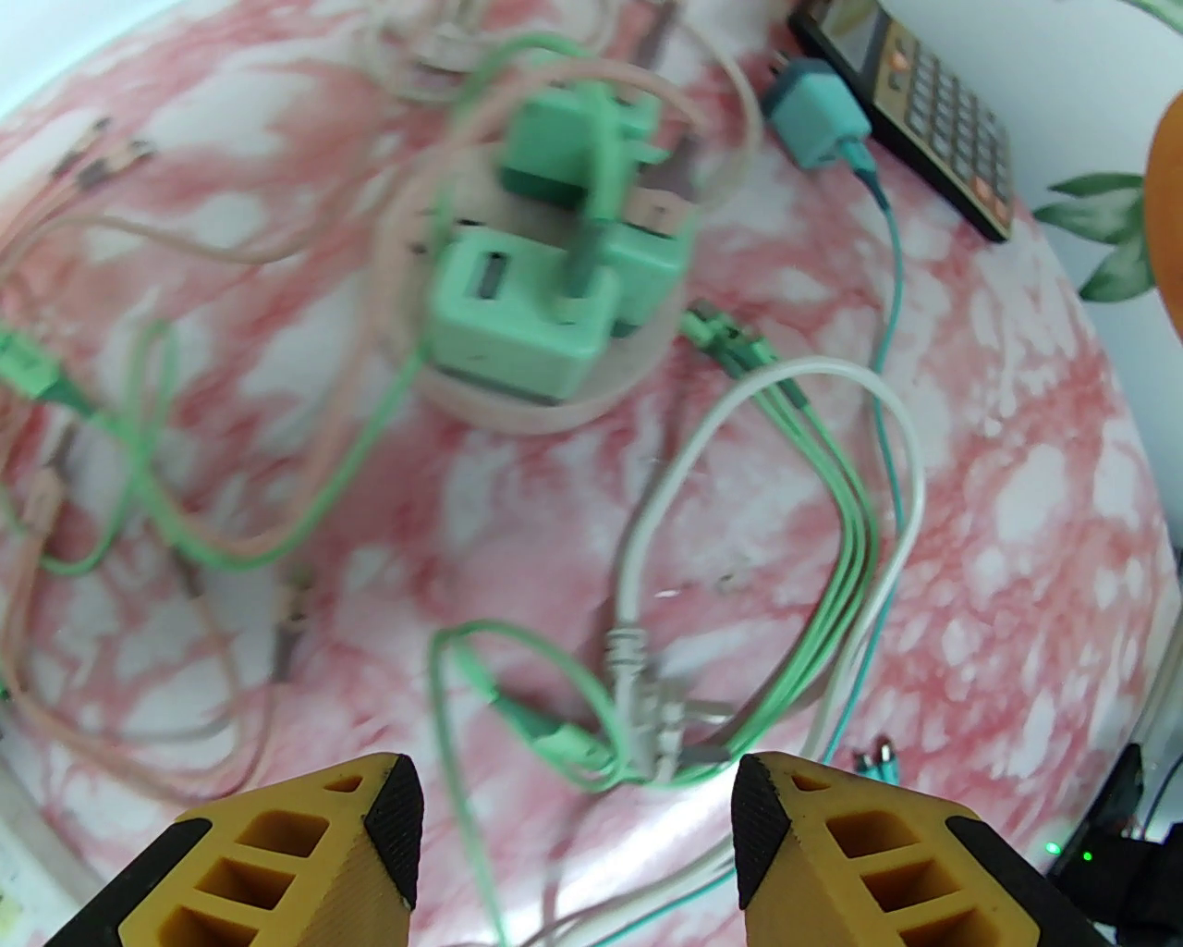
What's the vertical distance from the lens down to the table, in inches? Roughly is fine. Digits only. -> 8
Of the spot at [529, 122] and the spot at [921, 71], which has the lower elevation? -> spot at [921, 71]
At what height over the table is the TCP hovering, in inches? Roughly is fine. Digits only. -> 4
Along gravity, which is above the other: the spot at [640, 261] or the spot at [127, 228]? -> spot at [640, 261]
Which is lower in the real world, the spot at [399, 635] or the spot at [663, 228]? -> spot at [399, 635]
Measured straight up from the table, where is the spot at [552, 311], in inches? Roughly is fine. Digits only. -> 3
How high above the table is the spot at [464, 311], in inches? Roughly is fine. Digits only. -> 3
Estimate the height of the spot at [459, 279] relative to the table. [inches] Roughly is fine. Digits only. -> 3
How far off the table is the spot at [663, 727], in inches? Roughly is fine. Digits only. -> 1
